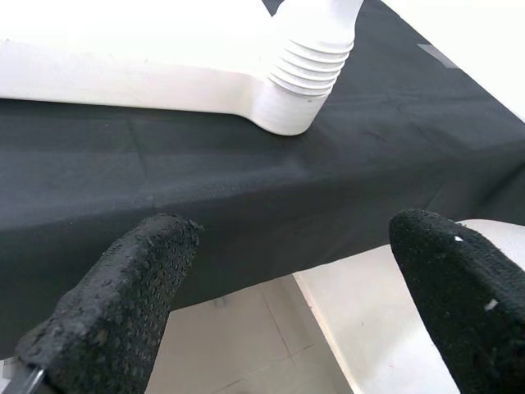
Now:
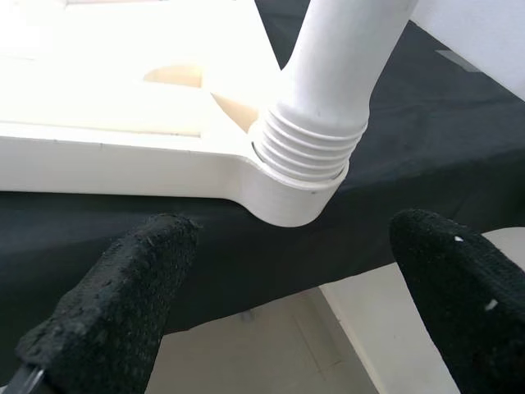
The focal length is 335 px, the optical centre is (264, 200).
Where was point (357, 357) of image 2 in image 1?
[325, 342]
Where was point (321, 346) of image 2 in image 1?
[292, 331]
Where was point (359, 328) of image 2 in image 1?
[329, 315]
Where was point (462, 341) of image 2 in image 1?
on the gripper
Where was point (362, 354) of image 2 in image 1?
[330, 339]
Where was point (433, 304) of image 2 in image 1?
on the gripper
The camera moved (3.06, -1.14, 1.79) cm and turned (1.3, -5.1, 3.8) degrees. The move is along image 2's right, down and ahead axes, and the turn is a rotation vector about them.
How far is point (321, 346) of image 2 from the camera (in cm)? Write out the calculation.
Same point in image 1: (292, 331)
Lens distortion: small
Without the rotation = (292, 331) rotated by (-1.3, 5.1, -3.8) degrees = (332, 338)
Parallax in x = 332 - 321 = 11 px
Pixels from centre = 332 - 264 = 68 px
Depth = (focal length * move right - pixels from centre * move ahead) / parallax = (335 * 3.06 - 68 * 1.79) / 11 = (1025.1 - 121.72) / 11 = 903.38 / 11 = 82.1 cm
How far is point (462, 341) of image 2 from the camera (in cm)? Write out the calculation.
Same point in image 1: it moves with the camera, so can't triangulate
Estimated depth ≈ 6.8 cm
